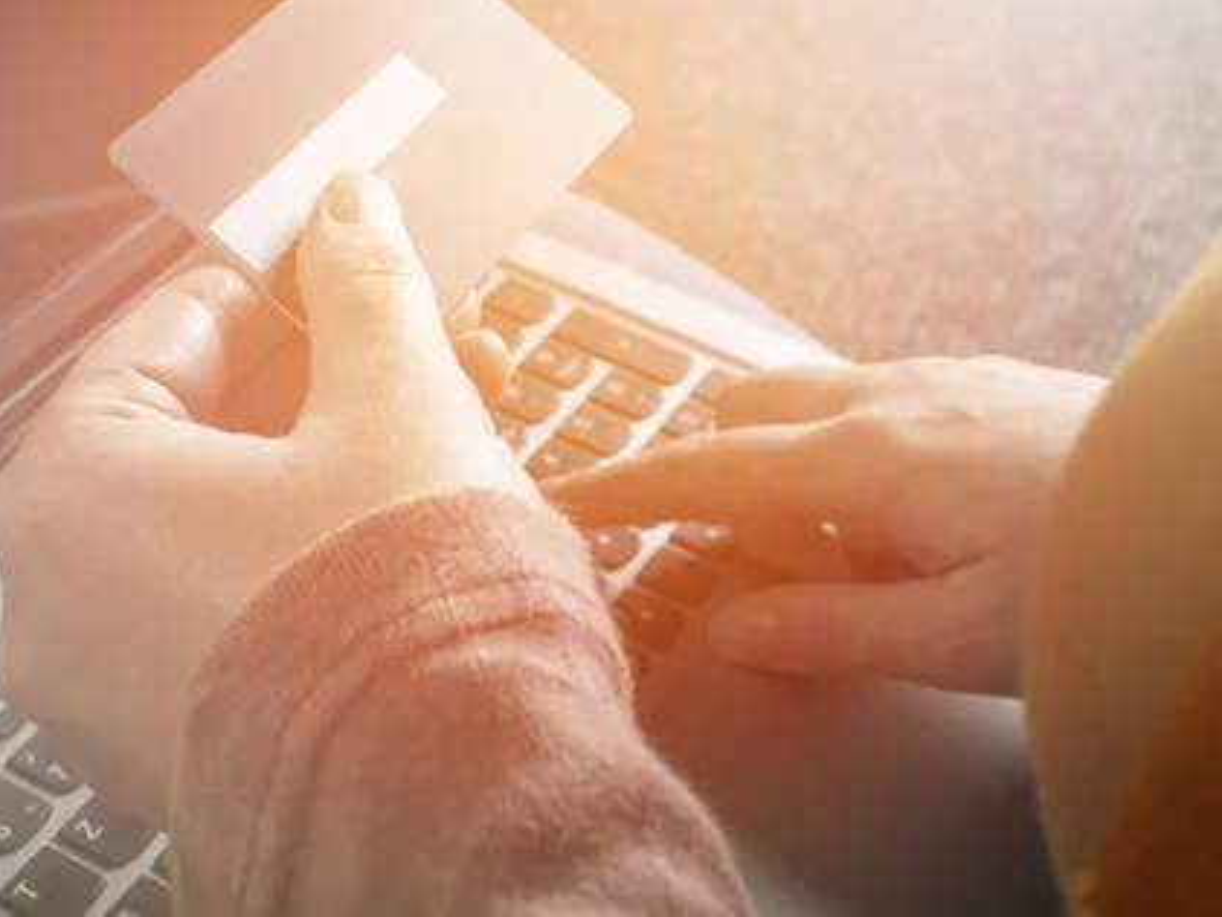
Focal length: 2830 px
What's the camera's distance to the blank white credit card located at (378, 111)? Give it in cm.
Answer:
52.3 centimetres
